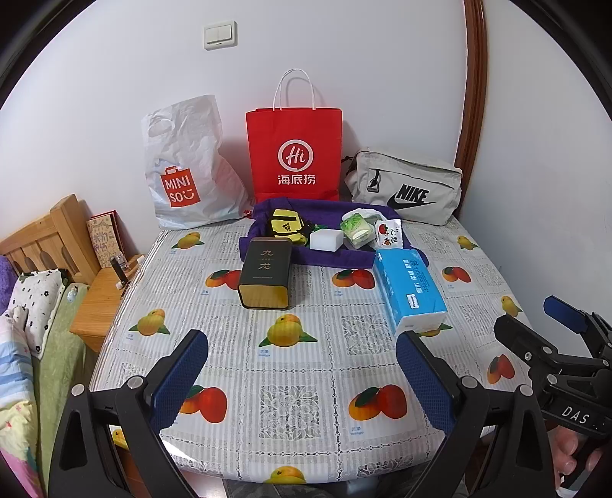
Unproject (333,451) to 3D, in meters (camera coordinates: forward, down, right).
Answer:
(0.221, 0.227, 0.039)

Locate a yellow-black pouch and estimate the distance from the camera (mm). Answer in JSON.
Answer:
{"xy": [285, 226], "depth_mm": 515}

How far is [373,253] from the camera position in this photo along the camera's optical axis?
44.6 centimetres

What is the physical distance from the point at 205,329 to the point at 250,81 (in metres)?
0.62

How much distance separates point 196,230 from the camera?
1.843ft

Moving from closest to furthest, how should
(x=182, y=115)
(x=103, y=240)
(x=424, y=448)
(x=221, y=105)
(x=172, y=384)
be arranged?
1. (x=172, y=384)
2. (x=424, y=448)
3. (x=182, y=115)
4. (x=221, y=105)
5. (x=103, y=240)

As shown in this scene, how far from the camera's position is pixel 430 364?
76mm

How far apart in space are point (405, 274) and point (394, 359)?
0.461ft

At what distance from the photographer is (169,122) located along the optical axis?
1.170ft

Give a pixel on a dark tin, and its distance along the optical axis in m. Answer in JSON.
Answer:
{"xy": [265, 272], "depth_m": 0.368}

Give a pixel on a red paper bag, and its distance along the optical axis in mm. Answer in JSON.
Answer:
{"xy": [294, 153], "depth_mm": 523}

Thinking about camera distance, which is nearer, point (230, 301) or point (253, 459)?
point (253, 459)

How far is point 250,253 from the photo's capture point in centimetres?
40.1

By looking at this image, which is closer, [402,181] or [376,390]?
[376,390]

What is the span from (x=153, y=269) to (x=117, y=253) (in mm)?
441

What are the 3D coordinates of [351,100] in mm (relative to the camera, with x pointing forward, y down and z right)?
(542, -474, 143)

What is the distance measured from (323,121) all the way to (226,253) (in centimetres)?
37.8

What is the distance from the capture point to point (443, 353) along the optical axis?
1.034 ft

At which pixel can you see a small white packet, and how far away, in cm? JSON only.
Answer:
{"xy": [386, 233], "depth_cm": 48.1}

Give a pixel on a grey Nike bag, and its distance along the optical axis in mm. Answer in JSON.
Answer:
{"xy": [405, 188], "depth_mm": 559}

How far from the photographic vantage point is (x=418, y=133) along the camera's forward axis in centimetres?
60.9

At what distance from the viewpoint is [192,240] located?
0.53 metres

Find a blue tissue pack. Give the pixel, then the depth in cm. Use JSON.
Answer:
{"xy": [409, 290], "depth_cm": 34.4}
